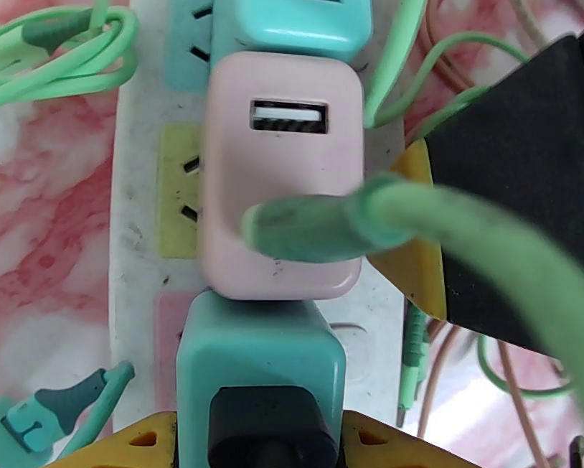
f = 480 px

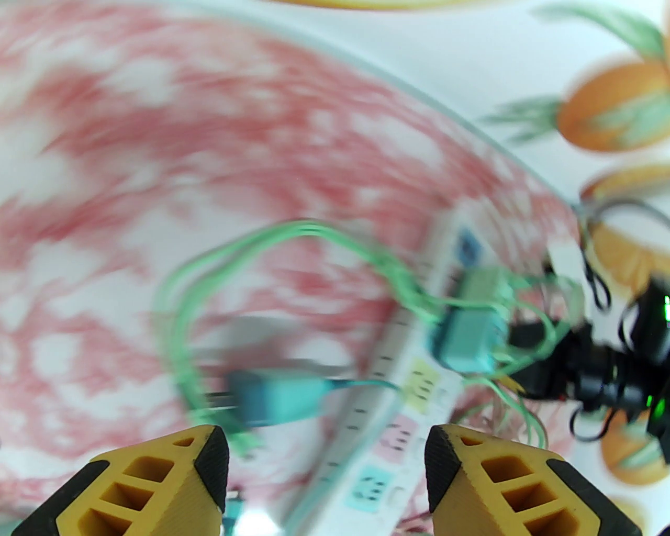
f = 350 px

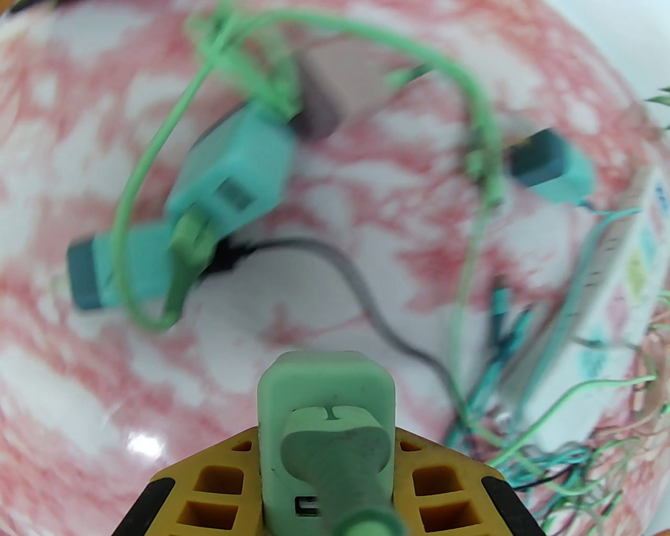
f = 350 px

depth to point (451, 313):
6.8 inches
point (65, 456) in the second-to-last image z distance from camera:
5.3 inches
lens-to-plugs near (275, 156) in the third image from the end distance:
3.0 inches
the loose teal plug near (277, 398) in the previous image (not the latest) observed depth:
6.7 inches
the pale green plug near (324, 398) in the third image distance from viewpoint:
2.4 inches
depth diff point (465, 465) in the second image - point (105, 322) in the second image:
-3.9 inches
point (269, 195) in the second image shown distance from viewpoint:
9.0 inches
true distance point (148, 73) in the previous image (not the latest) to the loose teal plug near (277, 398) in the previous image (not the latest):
8.8 inches
